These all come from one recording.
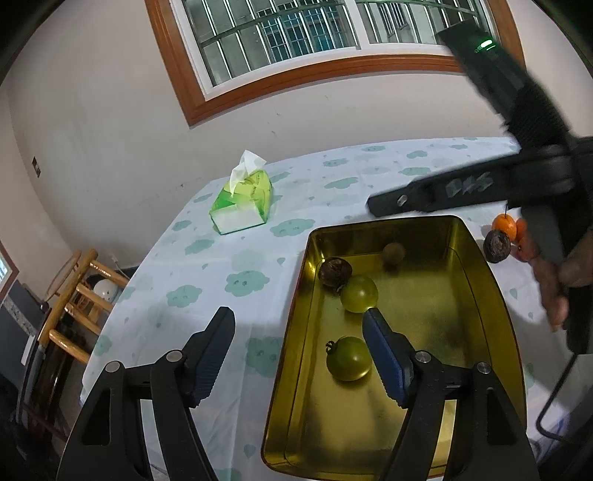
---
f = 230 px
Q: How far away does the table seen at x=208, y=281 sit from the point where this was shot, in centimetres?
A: 31.7 centimeters, roughly.
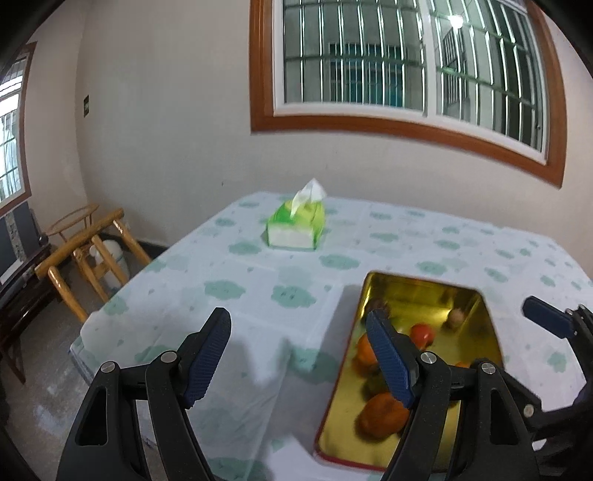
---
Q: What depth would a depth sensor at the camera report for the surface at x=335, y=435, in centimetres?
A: I'd estimate 15.3 centimeters.
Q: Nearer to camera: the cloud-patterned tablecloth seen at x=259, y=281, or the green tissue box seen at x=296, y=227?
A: The cloud-patterned tablecloth, by the look of it.
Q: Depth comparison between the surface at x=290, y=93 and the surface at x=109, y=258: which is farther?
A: The surface at x=290, y=93 is the farther one.
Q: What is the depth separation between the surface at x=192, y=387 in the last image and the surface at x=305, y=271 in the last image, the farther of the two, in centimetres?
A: Around 31.5 centimeters deeper.
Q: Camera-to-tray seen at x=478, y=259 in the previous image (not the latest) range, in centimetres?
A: The tray seen at x=478, y=259 in the previous image (not the latest) sits about 16.4 centimeters away.
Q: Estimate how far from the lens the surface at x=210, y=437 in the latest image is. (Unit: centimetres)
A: The depth is 14.6 centimeters.
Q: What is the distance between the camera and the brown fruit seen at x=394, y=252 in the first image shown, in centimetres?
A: Close to 23.4 centimeters.
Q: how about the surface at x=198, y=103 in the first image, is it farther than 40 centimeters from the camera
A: Yep
